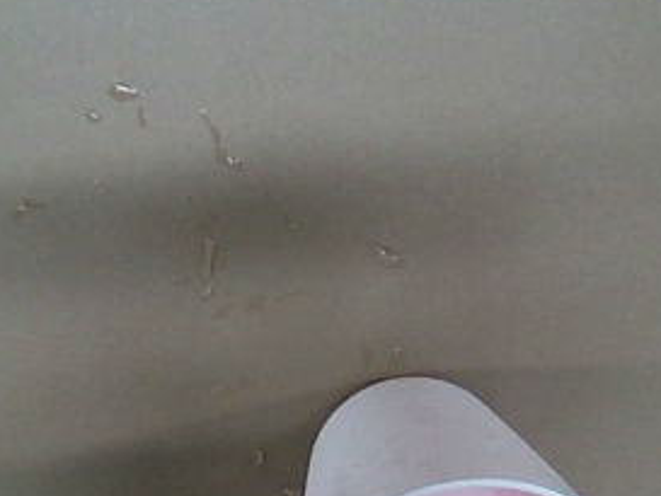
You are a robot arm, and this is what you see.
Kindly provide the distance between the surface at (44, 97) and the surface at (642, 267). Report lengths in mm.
164 millimeters
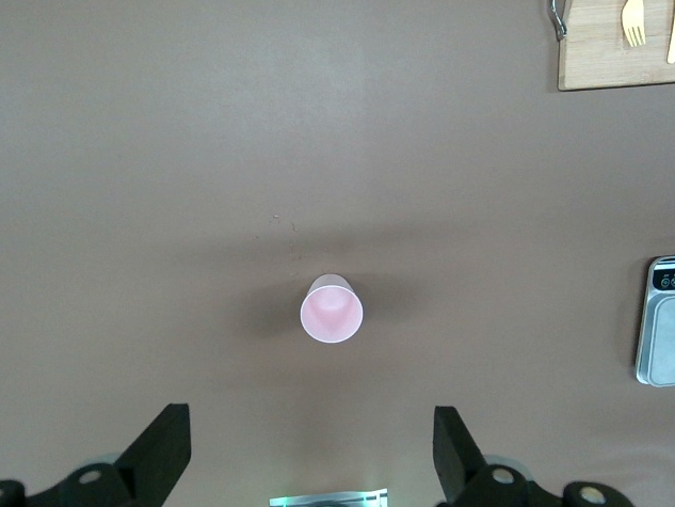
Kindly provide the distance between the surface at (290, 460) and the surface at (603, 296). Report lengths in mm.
540 millimeters
